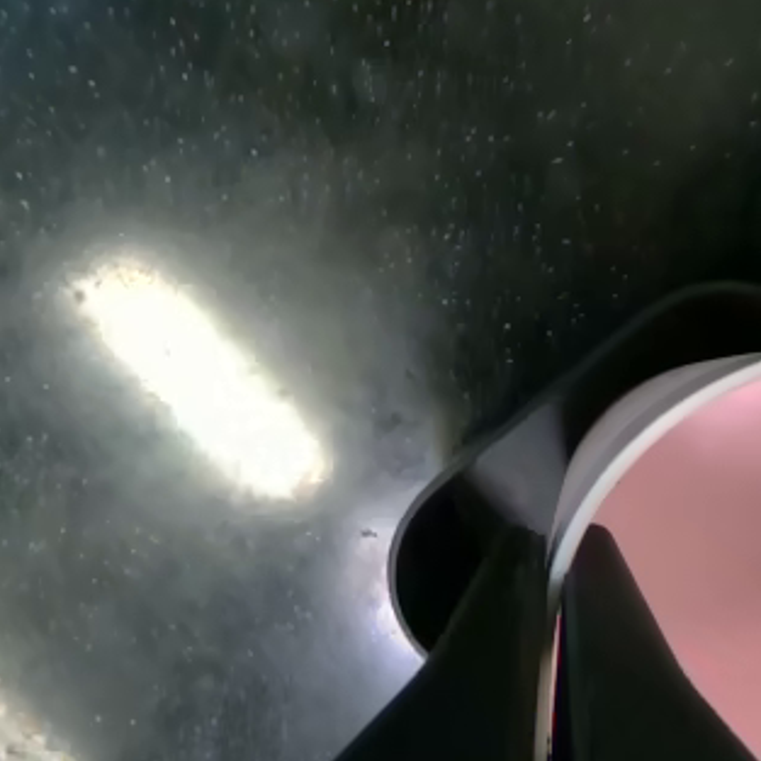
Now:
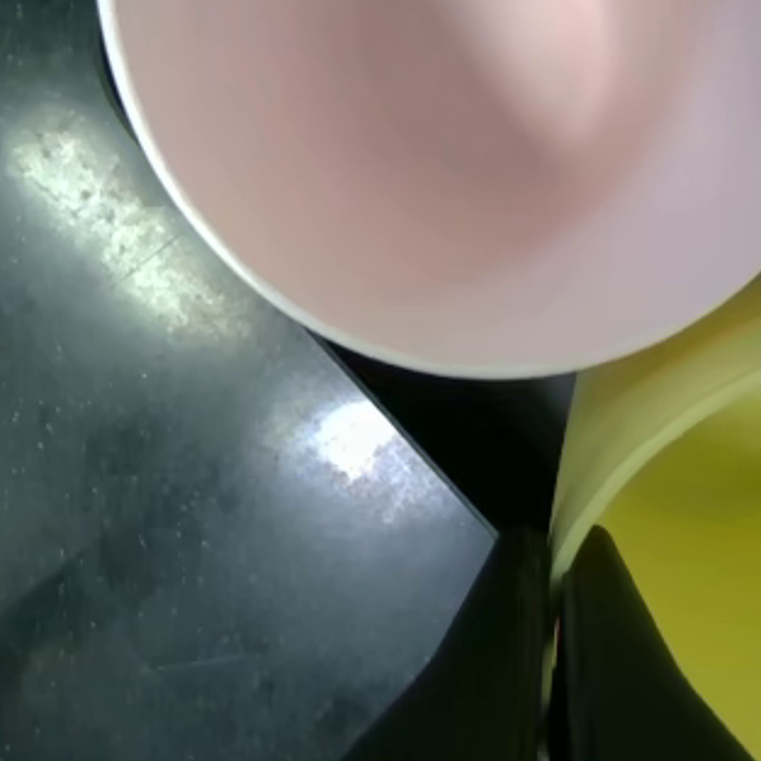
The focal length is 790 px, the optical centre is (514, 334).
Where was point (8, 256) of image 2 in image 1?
[244, 660]
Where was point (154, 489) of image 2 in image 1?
out of view
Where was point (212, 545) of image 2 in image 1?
out of view
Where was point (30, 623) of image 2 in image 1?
out of view
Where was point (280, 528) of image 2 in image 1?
out of view
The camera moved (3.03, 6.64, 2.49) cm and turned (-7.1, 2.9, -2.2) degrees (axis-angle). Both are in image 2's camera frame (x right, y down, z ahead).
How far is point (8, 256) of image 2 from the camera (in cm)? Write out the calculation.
Same point in image 1: (244, 660)
Lens distortion: small
Without the rotation = (244, 660) rotated by (7.1, -2.9, 2.2) degrees = (200, 544)
Shift in y = 544 - 256 = 288 px
Pixels from centre = 544 - 334 = 210 px
Depth = (focal length * move down - pixels from centre * move ahead) / shift = (790 * 6.64 - 210 * 2.49) / 288 = (5245.6 - 522.9) / 288 = 4722.7 / 288 = 16.4 cm
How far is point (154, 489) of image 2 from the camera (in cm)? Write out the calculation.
Same point in image 1: out of view, so can't triangulate
Depth by eye ~ 17.8 cm
